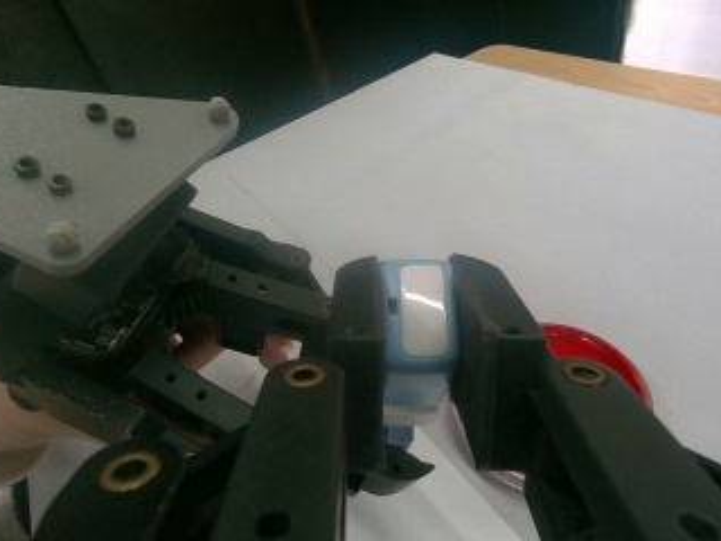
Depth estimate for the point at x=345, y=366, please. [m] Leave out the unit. 0.075
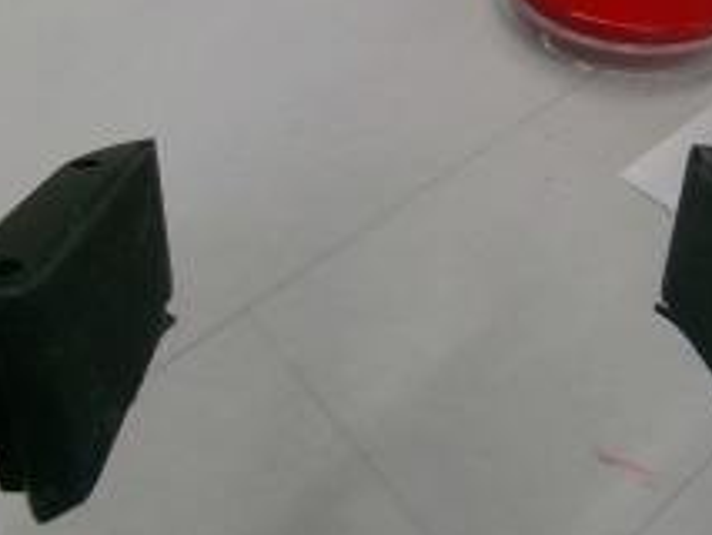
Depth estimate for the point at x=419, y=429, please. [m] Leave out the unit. 0.152
